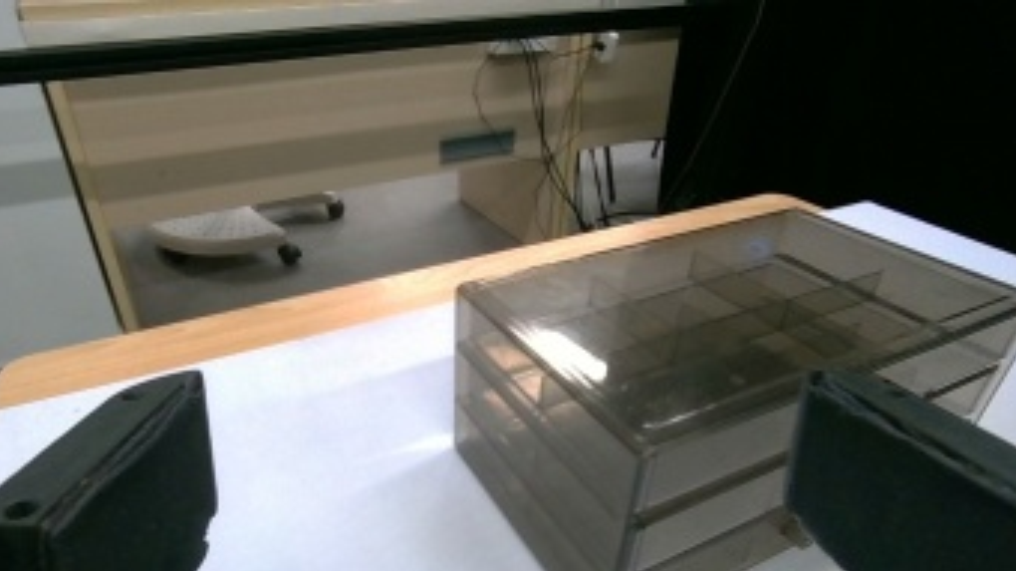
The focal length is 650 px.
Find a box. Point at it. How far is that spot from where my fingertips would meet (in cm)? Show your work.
Where the fingertips would meet: at (483, 402), depth ≈ 11.4 cm
Box: at (640, 351), depth ≈ 25.8 cm
Ahead = object depth - fingertip depth = 25.8 - 11.4 = 14.4 cm
Right of the fingertips ≈ 7.5 cm
Down from the fingertips ≈ -1.1 cm
Straight-line distance = sqrt(ahead^2 + right^2 + down^2) = sqrt(14.4^2 + 7.5^2 + (-1.1)^2) = 16.3 cm
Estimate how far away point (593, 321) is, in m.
0.28
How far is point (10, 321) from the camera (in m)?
1.30
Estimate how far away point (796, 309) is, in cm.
30.2
